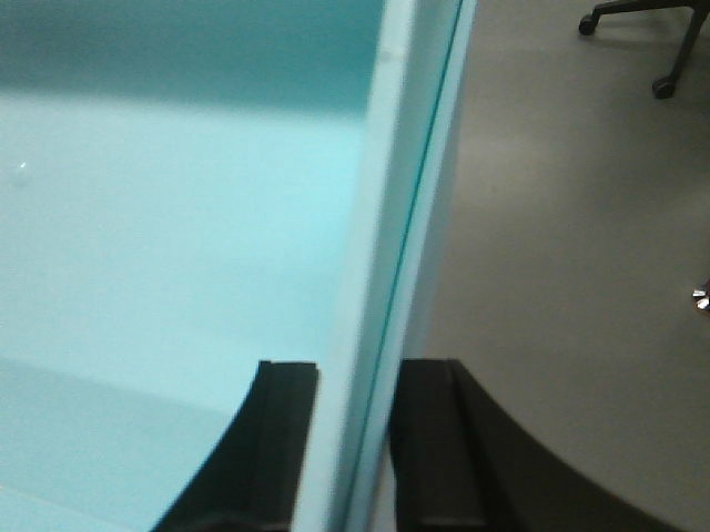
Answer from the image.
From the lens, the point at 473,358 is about 52.5 in away.
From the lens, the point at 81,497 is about 8.4 in away.
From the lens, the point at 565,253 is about 55.8 in away.
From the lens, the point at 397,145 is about 4.7 in away.
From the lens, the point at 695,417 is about 48.0 in away.
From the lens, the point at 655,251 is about 55.4 in away.
